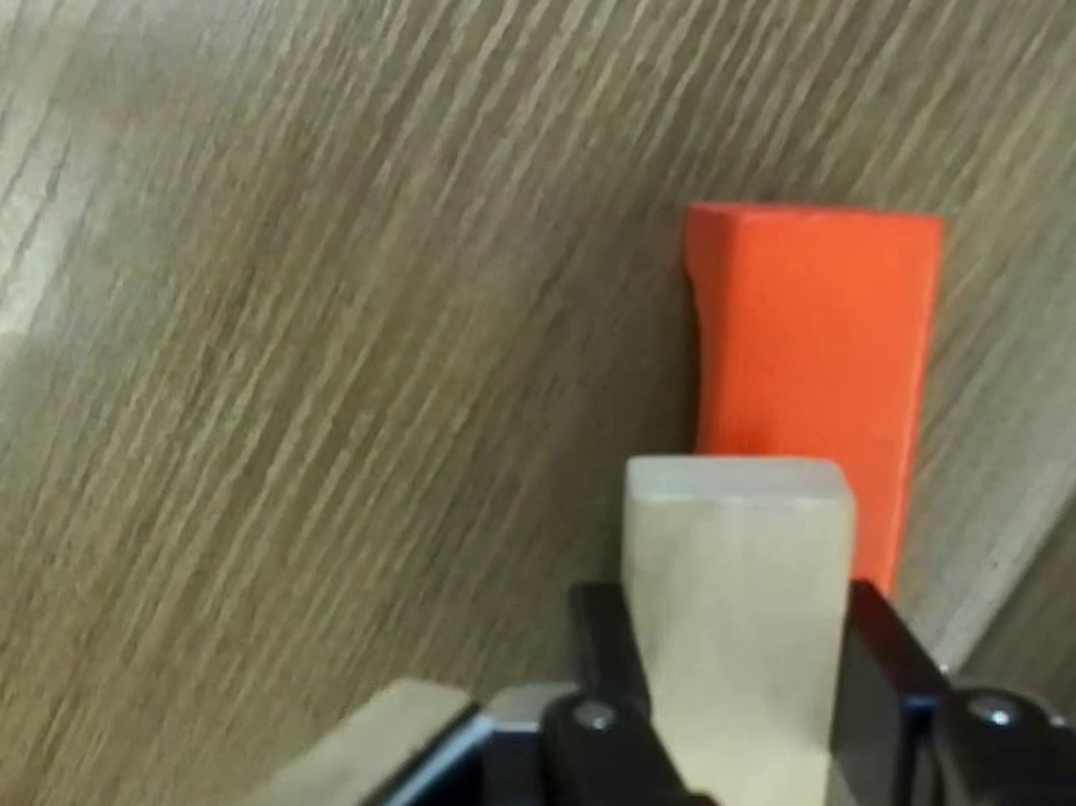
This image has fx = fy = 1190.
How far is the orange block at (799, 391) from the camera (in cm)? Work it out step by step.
Physical size ≈ 3.1 cm
Edge pixels: (700, 381), (919, 405)
Size in the image = √((919 - 700)² + (405 - 381)²) = 220 px
Distance = focal length · physical size / size in the image = 1190 · 3.1 / 220 = 16.8 cm
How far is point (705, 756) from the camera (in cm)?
16.5
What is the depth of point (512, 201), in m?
0.184
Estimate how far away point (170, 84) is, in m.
0.176
